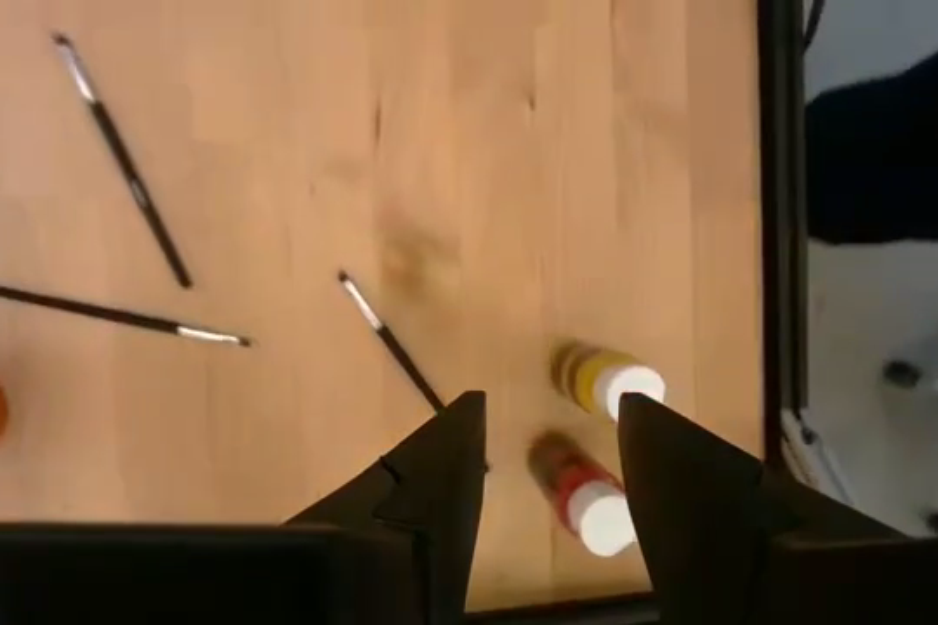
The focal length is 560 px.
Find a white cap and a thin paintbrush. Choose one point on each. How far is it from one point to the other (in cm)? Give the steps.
White cap: pixel (600, 514), depth: about 23.9 cm
Thin paintbrush: pixel (94, 311), depth: about 29.2 cm
Difference across the image: about 26.9 cm
Depth difference = 29.2 - 23.9 = 5.3 cm
Straight-line distance = sqrt(difference across the image^2 + depth difference^2) = sqrt(26.9^2 + 5.3^2) = 27.4 cm
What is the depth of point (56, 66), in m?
0.29
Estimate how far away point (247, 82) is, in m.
0.30
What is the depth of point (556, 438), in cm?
33.5
